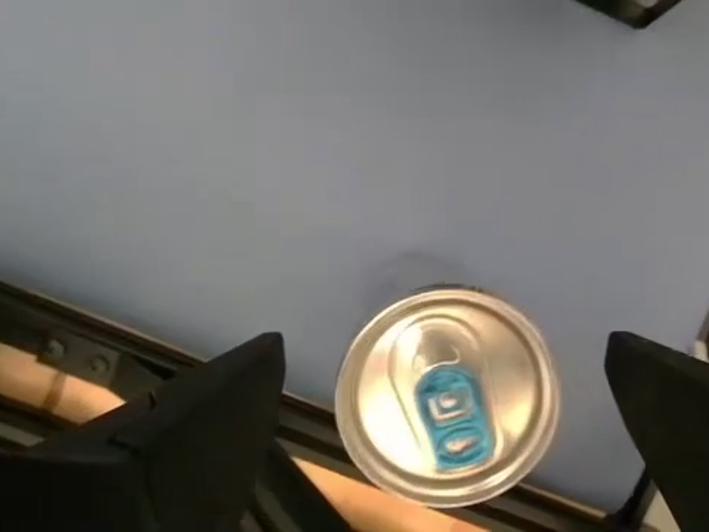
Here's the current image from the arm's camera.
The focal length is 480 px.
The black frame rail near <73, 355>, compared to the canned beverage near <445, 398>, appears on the left side in the image.
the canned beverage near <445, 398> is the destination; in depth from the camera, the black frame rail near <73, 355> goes closer
